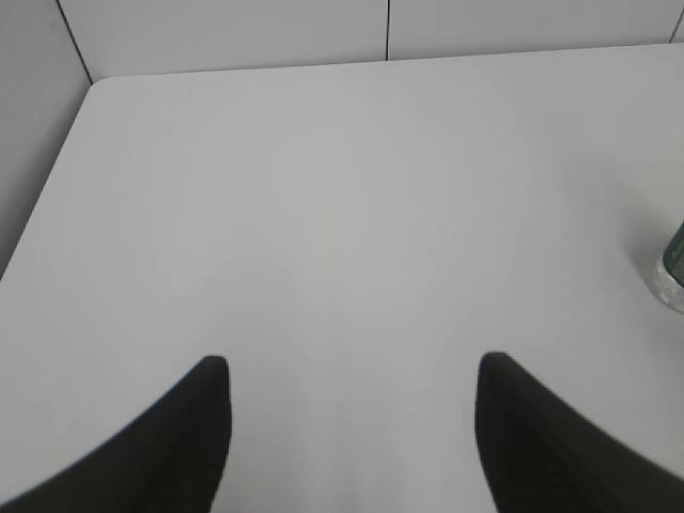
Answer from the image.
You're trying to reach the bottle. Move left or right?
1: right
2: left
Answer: 1: right
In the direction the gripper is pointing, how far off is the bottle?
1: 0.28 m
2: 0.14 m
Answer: 1: 0.28 m
